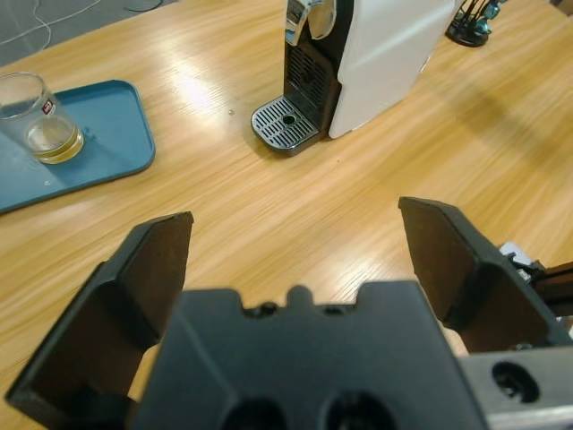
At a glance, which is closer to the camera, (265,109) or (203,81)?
(265,109)

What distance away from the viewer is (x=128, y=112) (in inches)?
15.22

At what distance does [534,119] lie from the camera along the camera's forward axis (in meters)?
0.479

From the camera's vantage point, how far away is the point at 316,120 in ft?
1.222

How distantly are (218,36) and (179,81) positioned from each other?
130 millimetres

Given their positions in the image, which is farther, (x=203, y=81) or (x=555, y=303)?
(x=203, y=81)

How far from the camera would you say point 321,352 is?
47mm

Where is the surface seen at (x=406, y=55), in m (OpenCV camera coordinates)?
(0.149, -0.230, 0.345)

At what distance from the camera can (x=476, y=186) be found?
0.407m

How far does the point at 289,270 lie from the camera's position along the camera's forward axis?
329 millimetres

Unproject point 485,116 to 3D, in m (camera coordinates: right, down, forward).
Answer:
(0.343, -0.207, 0.468)

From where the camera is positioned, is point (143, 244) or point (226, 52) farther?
point (226, 52)

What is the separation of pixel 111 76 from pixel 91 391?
1.650ft

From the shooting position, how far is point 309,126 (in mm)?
382

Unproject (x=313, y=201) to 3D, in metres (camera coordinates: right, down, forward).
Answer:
(0.030, -0.043, 0.368)

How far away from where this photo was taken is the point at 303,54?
0.311 meters

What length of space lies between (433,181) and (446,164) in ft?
0.141

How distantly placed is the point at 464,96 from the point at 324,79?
0.331 meters

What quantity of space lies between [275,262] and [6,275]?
30.4cm

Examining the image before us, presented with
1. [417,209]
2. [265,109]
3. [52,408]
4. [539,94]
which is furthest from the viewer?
[539,94]

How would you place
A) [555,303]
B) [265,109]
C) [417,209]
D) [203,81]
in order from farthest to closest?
[203,81]
[265,109]
[555,303]
[417,209]

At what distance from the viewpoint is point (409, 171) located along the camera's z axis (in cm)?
40.5

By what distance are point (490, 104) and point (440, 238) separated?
551 mm
